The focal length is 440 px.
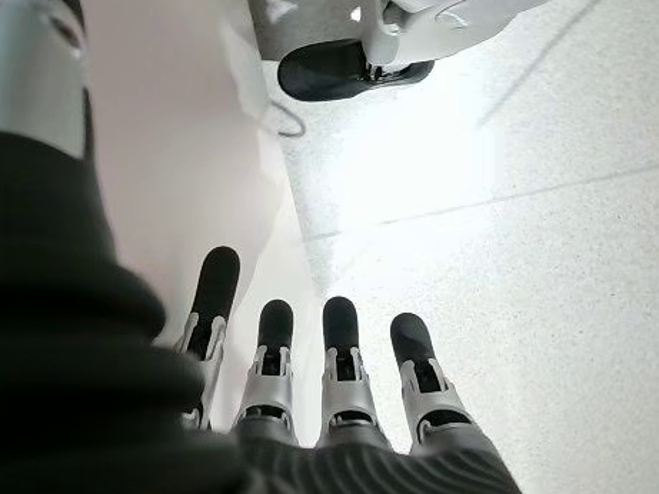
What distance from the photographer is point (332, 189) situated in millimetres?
572

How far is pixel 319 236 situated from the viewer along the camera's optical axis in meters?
0.582

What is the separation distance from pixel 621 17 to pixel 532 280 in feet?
1.077

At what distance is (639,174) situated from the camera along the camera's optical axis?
23.79 inches

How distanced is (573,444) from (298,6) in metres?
0.682

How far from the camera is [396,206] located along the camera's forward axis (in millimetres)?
584

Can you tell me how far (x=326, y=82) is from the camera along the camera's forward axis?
1.707 feet

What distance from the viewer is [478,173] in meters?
0.583

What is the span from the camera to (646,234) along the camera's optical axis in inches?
24.53

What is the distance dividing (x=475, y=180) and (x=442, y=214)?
58 mm

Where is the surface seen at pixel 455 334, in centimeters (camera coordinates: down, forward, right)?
(11.7, 63.0, 16.6)

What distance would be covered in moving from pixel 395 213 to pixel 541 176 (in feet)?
0.605

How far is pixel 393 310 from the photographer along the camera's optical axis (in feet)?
2.015

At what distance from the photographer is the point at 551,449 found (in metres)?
0.679

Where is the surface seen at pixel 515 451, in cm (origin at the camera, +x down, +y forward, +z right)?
(28.4, 67.6, 25.4)

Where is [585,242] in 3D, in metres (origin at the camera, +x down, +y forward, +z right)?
(-0.008, 0.618, 0.325)

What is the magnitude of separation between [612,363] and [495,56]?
1.432ft

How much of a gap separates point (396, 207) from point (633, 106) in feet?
1.000
